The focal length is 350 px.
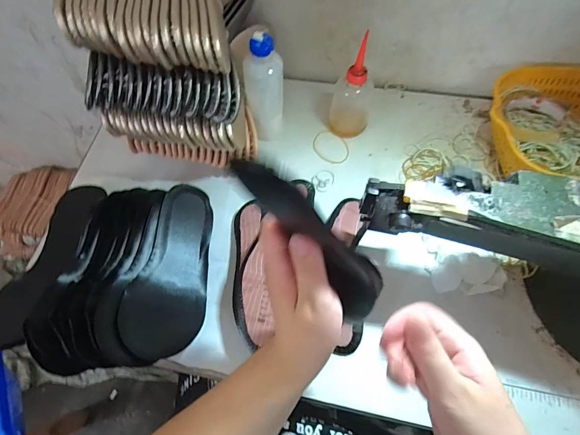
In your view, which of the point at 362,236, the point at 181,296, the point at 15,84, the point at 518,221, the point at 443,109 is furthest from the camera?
the point at 15,84

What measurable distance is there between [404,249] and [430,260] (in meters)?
0.037

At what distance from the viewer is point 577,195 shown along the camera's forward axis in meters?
0.339

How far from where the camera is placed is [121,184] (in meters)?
0.553

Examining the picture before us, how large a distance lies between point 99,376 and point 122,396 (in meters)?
0.105

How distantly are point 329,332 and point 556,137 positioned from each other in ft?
1.458

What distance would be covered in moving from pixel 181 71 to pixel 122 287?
0.270 meters

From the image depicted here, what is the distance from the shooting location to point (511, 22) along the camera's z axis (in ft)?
1.694

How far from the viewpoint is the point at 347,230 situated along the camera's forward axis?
50.2cm

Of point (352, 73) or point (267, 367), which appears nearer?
point (267, 367)

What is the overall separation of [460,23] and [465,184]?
1.084 feet

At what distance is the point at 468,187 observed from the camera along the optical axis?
13.38 inches

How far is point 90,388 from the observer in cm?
113.5

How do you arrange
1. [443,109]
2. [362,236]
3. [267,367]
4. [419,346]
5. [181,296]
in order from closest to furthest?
1. [419,346]
2. [267,367]
3. [181,296]
4. [362,236]
5. [443,109]

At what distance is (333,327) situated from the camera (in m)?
0.272

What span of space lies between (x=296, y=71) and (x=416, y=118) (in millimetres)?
224

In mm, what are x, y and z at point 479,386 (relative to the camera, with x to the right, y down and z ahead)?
(126, 114, 245)

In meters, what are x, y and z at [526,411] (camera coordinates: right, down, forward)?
(0.275, 0.228, 0.431)

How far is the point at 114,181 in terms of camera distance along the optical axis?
0.550 m

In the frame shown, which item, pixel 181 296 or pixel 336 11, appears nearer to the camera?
pixel 181 296

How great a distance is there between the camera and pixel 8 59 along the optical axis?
0.718 meters

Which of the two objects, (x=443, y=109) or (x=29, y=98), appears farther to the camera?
(x=29, y=98)

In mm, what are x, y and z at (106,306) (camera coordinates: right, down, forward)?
(-215, 104, 399)
